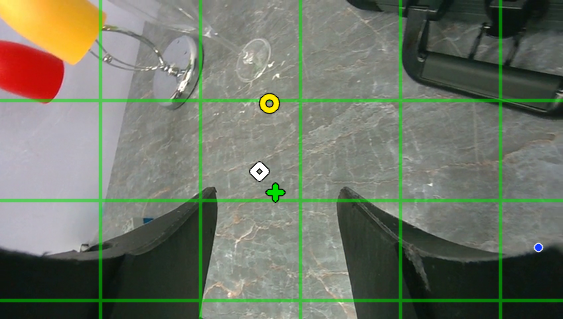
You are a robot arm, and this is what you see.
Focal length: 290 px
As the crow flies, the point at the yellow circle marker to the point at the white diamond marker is 9.2 centimetres.
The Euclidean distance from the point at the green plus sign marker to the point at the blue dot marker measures 23.5 centimetres.
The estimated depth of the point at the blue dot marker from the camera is 18.7 centimetres.
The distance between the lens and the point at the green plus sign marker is 34.4 centimetres.
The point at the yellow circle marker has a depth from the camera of 38.3 centimetres.
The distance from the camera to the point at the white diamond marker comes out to 36.7 centimetres.
